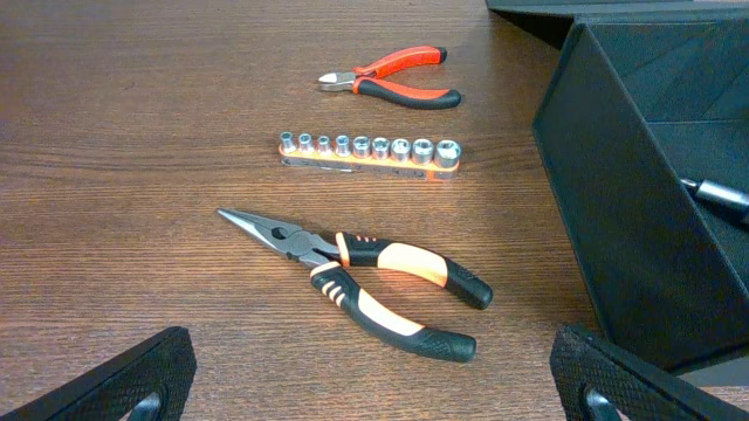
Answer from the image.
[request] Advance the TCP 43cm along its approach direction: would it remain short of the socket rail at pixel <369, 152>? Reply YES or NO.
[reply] NO
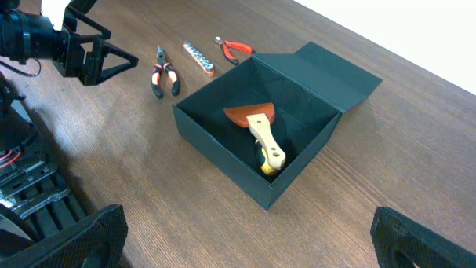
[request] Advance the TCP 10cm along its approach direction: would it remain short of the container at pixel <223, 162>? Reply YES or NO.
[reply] YES
